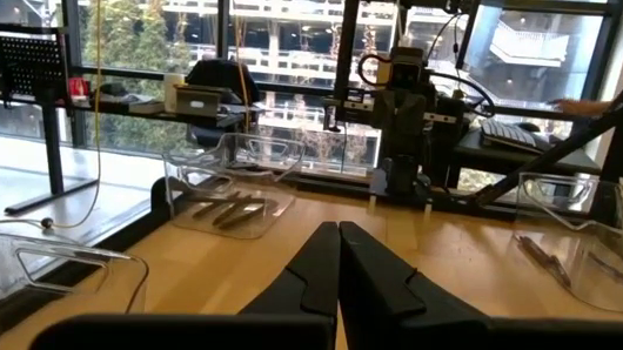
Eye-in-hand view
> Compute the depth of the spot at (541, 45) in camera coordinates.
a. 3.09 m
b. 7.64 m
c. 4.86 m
a
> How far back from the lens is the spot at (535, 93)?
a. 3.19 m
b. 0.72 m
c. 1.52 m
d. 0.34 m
a
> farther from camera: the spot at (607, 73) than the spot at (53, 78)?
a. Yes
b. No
a
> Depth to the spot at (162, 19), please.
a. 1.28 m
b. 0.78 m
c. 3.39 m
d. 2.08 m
c
